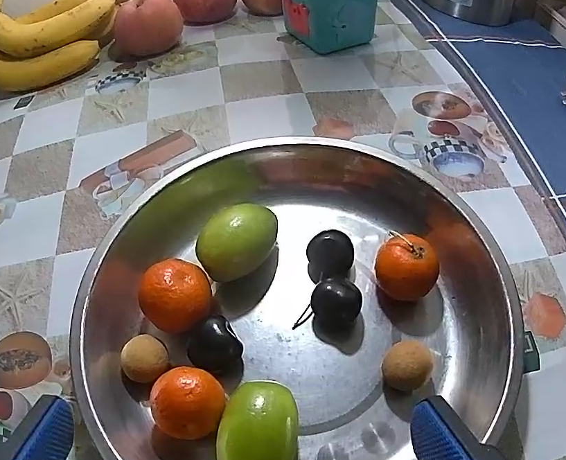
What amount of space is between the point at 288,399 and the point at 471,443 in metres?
0.112

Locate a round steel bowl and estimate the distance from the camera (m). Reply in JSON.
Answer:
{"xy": [484, 283], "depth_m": 0.218}

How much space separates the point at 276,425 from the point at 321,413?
4.2cm

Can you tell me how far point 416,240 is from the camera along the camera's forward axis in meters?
0.229

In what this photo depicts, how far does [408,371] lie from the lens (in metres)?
0.196

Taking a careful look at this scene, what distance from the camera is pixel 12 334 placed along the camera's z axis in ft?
0.765

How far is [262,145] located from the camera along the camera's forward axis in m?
0.272

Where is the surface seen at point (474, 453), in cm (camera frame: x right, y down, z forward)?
(4.4, 4.7, 7.8)

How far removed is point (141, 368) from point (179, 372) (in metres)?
0.028

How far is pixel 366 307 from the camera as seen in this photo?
0.238 meters

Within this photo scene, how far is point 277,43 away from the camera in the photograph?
408 millimetres

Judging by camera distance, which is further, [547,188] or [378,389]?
[547,188]

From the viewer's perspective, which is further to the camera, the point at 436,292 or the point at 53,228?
the point at 53,228

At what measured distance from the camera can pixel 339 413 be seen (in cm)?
20.3

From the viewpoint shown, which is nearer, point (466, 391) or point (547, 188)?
point (466, 391)

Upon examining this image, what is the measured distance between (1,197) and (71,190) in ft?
0.246

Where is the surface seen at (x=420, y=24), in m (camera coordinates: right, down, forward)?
(0.163, -0.240, 0.435)

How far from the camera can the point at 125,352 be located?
0.204 m
